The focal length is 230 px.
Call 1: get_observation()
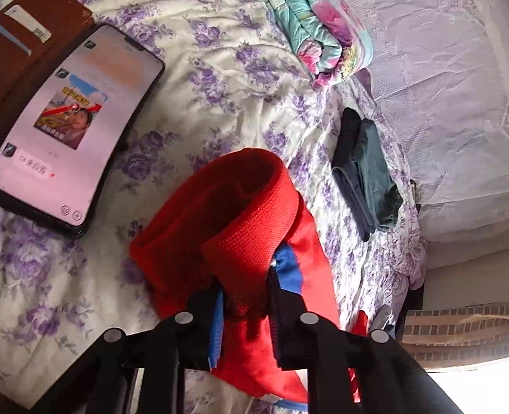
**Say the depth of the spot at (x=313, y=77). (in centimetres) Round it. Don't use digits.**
thirty-seven centimetres

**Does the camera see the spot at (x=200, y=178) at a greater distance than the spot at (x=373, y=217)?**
no

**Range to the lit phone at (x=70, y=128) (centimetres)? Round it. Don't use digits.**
ten centimetres

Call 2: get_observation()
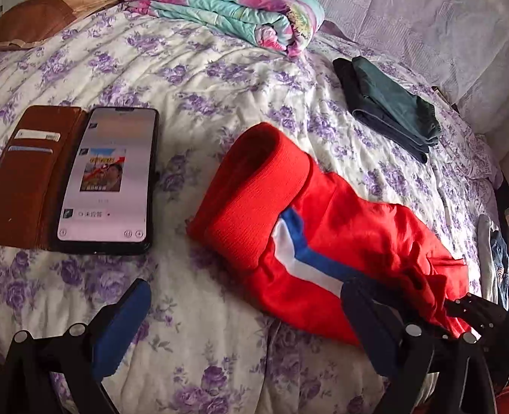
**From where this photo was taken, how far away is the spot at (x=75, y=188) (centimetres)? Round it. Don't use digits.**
thirteen centimetres

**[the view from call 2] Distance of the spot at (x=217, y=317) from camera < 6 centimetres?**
no

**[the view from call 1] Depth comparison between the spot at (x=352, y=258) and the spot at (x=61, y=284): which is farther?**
the spot at (x=352, y=258)

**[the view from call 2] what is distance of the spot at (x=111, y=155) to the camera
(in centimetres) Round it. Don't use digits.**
sixteen centimetres

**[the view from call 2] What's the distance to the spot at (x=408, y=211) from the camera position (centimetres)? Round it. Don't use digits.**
twenty-six centimetres

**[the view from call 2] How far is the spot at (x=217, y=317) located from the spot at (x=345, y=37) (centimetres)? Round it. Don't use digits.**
eighty-eight centimetres

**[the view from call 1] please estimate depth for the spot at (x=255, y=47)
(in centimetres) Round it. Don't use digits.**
twenty-six centimetres

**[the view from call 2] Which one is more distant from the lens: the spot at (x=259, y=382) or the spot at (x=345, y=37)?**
the spot at (x=345, y=37)

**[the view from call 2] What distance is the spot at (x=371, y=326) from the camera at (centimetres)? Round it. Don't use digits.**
seven centimetres

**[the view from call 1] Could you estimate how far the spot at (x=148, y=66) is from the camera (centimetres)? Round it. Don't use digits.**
fourteen centimetres

